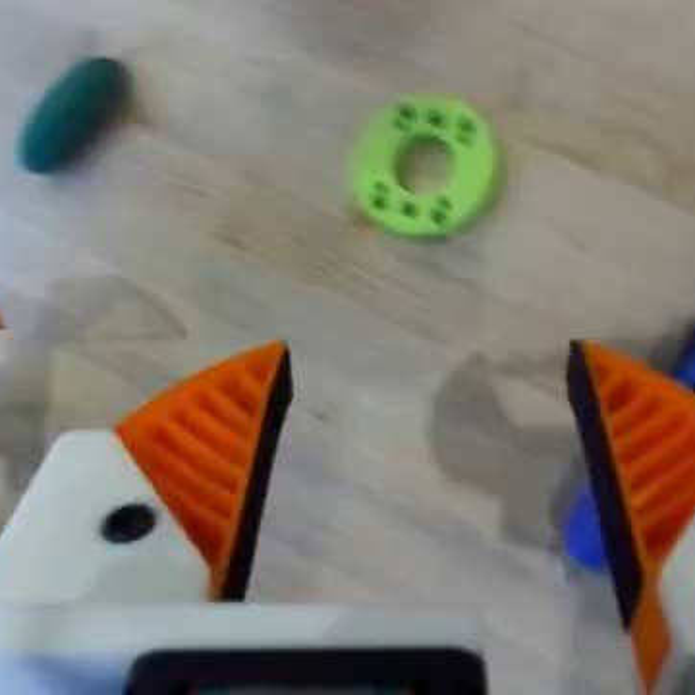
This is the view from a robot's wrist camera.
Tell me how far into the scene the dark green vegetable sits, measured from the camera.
45.5 cm.
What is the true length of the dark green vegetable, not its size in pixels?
9.2 cm.
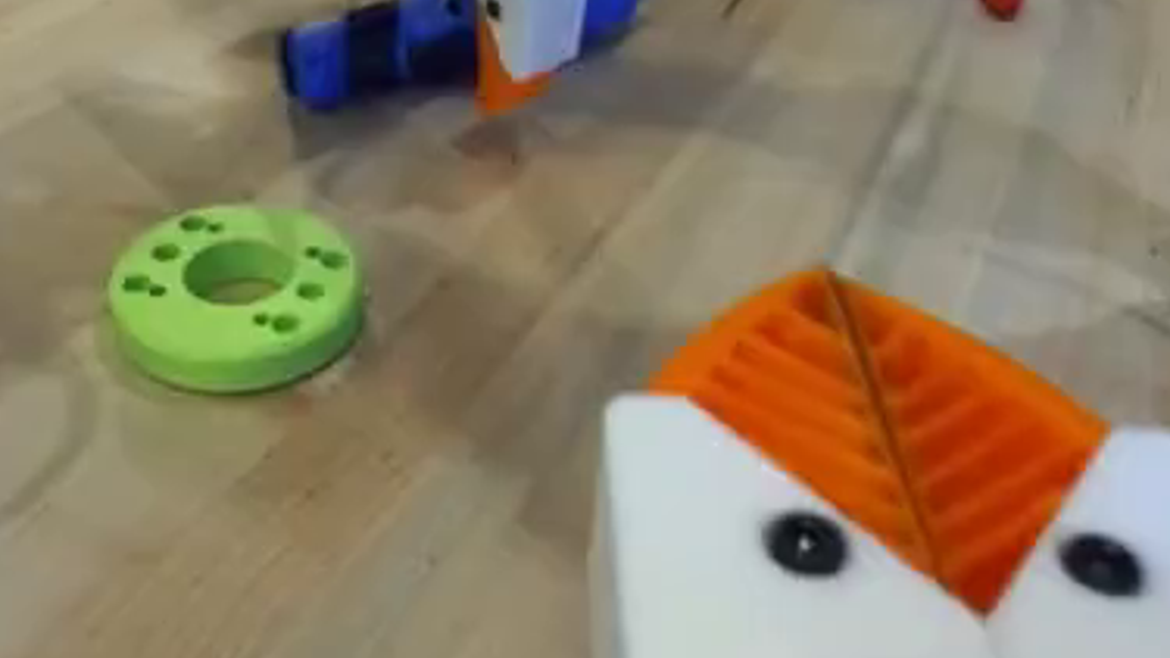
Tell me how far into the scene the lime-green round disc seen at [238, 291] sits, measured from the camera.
42.9 cm.
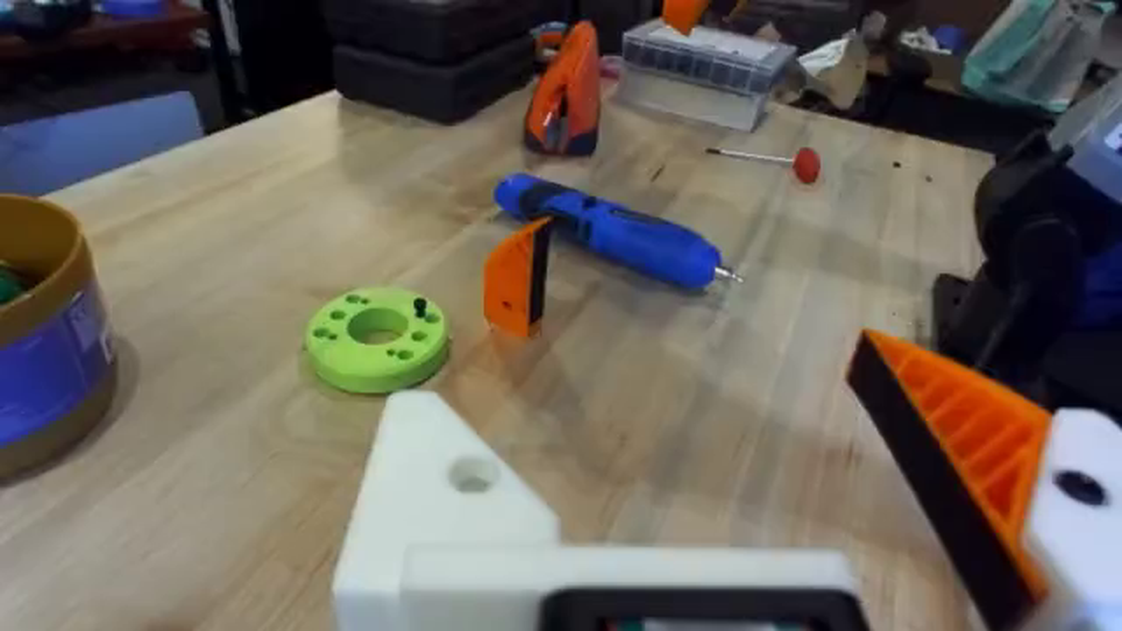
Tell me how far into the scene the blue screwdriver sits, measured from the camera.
49.2 cm.
